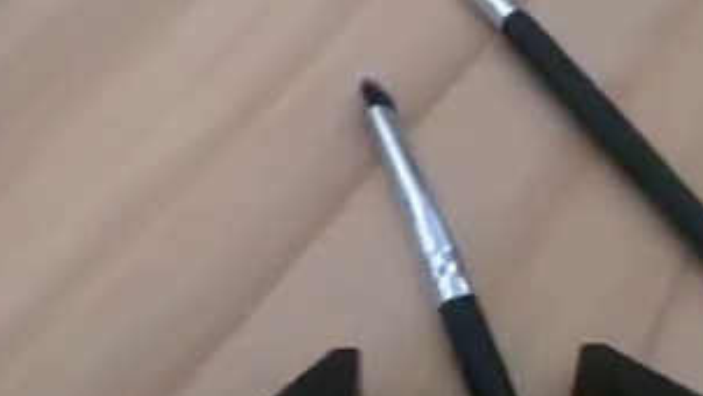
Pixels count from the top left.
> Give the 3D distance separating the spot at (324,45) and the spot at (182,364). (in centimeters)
Approximately 5.7 centimeters
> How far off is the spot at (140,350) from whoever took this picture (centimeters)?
Approximately 9.7 centimeters
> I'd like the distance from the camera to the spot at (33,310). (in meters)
Approximately 0.101 meters
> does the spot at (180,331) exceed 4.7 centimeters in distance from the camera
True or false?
True
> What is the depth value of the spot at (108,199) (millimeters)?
Approximately 112 millimeters
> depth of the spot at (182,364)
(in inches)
Approximately 3.7 inches
